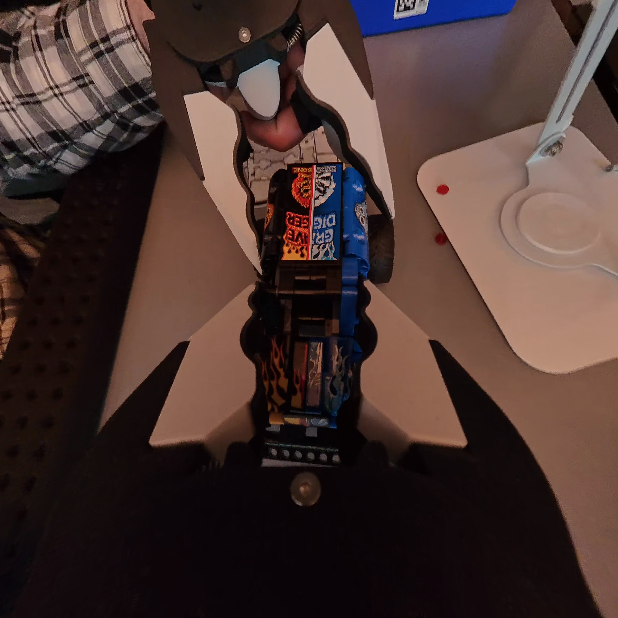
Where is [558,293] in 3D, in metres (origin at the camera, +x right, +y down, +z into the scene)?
(0.205, -0.013, 0.213)

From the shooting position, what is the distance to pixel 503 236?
0.765ft

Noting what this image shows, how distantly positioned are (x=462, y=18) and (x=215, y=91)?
0.394 meters

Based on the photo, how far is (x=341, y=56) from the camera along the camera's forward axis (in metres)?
0.133

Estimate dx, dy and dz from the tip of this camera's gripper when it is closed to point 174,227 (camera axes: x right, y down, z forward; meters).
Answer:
(-0.149, -0.075, 0.133)

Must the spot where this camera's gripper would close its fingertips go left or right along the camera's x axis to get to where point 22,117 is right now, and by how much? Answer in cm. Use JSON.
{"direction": "left", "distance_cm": 27.2}

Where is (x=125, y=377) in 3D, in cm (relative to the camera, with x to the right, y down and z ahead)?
(-16.7, 6.2, 23.6)

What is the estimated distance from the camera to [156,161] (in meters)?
0.317

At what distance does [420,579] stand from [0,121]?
43.3 cm

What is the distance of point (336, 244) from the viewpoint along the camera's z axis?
0.132 meters

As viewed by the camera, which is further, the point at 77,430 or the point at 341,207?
the point at 77,430

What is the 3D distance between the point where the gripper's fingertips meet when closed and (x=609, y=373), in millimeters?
235

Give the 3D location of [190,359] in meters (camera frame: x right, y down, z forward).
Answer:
(-0.038, 0.016, 0.083)

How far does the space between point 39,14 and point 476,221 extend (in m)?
0.430

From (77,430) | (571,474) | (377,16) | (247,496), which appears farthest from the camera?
(377,16)

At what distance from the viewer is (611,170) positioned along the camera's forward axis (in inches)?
9.32

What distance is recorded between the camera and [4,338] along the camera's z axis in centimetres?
26.0

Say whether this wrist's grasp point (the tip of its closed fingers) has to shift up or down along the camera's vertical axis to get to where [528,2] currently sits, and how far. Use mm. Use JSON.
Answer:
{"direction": "up", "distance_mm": 382}

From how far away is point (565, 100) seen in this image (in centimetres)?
19.6

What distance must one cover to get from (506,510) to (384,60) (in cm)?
46.2

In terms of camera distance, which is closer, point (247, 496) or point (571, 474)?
point (247, 496)

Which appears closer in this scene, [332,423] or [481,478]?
[481,478]

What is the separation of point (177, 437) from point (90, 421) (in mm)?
230

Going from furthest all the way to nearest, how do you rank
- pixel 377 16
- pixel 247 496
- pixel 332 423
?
pixel 377 16 > pixel 332 423 > pixel 247 496

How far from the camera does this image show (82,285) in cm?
25.0

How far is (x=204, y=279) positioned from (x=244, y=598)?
0.253m

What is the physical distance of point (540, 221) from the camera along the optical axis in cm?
22.6
